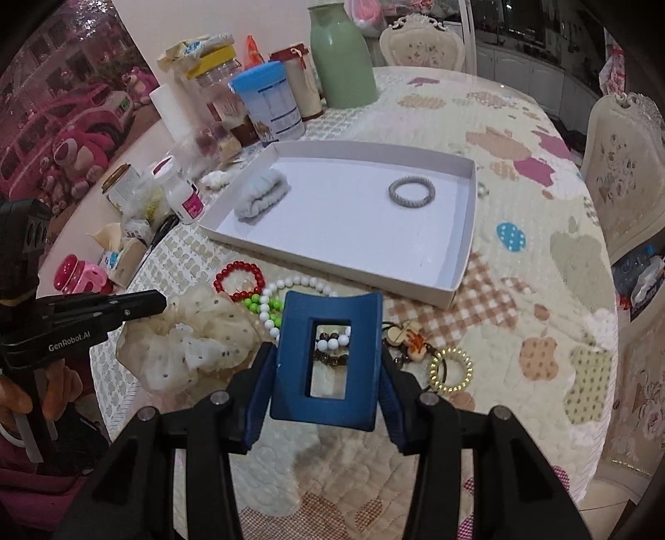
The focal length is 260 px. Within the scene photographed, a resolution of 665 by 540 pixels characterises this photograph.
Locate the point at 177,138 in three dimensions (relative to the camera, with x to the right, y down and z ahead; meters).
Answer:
(-0.331, -0.336, 0.448)

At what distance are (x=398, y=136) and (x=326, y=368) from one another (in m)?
0.385

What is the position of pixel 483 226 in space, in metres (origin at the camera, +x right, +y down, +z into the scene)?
(0.186, -0.065, 0.242)

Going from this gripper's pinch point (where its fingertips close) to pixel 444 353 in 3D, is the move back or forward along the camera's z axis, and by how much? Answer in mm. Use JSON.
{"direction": "forward", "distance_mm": 60}

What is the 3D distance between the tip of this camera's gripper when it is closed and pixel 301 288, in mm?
139

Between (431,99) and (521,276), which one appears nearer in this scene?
(521,276)

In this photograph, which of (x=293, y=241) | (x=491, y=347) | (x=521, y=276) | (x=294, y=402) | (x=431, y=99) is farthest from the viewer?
(x=431, y=99)

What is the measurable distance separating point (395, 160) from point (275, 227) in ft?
0.637

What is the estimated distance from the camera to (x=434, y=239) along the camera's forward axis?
9.77 inches

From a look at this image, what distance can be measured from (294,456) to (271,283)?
0.172 metres

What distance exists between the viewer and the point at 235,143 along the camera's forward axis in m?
0.456

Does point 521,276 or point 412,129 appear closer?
point 521,276

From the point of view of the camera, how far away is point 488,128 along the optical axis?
33.9 cm

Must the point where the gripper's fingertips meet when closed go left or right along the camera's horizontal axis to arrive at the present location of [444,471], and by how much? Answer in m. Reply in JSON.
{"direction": "right", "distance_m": 0.030}

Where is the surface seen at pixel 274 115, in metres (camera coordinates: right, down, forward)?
(-0.087, -0.317, 0.396)

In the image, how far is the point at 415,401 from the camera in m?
0.075

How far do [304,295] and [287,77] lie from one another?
1.642ft

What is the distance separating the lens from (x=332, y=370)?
212mm

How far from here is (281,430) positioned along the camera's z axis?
193 millimetres

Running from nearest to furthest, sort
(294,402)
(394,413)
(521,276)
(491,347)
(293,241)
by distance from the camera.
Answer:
(394,413) → (294,402) → (491,347) → (521,276) → (293,241)

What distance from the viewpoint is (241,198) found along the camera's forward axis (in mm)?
316

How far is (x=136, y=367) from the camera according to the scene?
146mm

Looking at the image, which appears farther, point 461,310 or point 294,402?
point 461,310

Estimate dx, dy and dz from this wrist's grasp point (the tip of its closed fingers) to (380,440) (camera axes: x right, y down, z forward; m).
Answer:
(0.046, 0.088, 0.041)

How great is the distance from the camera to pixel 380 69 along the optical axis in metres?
0.664

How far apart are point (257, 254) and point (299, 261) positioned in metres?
0.071

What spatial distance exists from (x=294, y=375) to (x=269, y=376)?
13 mm
